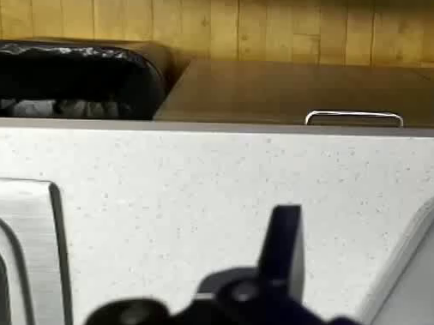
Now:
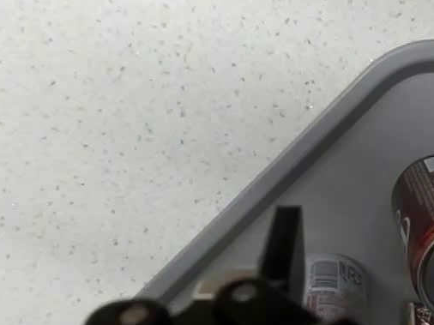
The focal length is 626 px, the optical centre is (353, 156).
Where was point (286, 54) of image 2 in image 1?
[366, 222]
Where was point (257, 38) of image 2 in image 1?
[346, 218]
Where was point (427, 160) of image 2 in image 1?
out of view
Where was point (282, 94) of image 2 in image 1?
[369, 246]
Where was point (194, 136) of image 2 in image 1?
[321, 287]
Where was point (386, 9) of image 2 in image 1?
[419, 178]
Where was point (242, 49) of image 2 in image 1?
[339, 227]
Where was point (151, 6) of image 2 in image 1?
hidden
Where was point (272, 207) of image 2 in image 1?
[380, 314]
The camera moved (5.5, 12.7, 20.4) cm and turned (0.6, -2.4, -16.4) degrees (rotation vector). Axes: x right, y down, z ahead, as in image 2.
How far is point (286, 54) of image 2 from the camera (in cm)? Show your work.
Match in image 1: (366, 222)
Lens distortion: small
With the camera's turn undone = (366, 222) rotated by (-0.6, 2.4, 16.4) degrees = (372, 233)
Parallax in y = 233 − 54 = 179 px
Pixels from centre = 233 − 156 = 77 px
Depth = (focal length × move down − pixels from centre × move ahead) / parallax = (626 × 12.7 − 77 × 20.4) / 179 = (7950.2 − 1570.8) / 179 = 6379.4 / 179 = 35.6 cm
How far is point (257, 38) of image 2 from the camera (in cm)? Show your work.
Match in image 1: (346, 218)
Lens distortion: small
With the camera's turn undone = (346, 218) rotated by (-0.6, 2.4, 16.4) degrees = (354, 224)
Parallax in y = 224 − 38 = 186 px
Pixels from centre = 224 − 156 = 68 px
Depth = (focal length × move down − pixels from centre × move ahead) / parallax = (626 × 12.7 − 68 × 20.4) / 186 = (7950.2 − 1387.2) / 186 = 6563 / 186 = 35.3 cm
